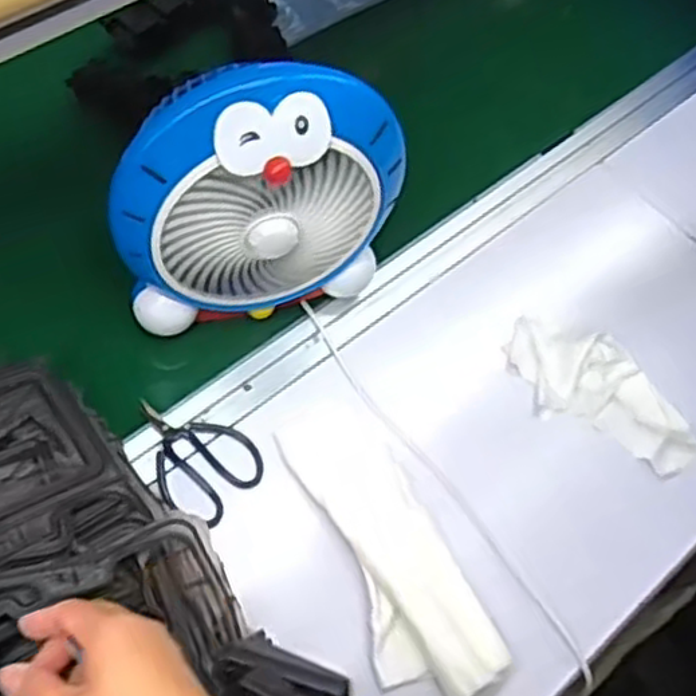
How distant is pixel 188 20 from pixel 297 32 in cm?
12.6

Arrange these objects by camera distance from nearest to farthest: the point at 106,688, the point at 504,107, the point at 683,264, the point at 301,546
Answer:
the point at 106,688
the point at 301,546
the point at 683,264
the point at 504,107

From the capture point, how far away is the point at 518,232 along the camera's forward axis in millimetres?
1012

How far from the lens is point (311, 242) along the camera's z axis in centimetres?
69.4

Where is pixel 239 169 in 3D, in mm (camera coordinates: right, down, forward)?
(-77, -126, 603)

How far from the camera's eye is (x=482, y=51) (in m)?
1.153

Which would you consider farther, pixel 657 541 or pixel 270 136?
pixel 657 541

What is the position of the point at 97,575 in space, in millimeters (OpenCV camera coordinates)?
(-164, 148, 569)

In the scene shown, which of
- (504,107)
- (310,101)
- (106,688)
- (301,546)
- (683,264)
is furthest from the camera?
(504,107)

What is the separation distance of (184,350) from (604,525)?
38.1 cm

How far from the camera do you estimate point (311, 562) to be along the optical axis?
0.680 meters

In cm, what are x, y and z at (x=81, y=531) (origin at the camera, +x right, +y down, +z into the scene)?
(-17.9, 12.2, 58.0)

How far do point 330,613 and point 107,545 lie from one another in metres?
0.178

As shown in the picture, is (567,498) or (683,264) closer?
(567,498)

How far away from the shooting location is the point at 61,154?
34.17 inches

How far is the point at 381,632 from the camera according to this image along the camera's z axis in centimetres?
65.7

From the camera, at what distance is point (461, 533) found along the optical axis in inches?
27.79

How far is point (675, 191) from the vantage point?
889mm

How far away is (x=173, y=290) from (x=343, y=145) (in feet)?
0.603

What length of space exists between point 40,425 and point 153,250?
15.4cm

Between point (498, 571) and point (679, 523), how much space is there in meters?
0.157

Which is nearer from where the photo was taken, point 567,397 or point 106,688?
point 106,688

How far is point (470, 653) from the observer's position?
64.9cm
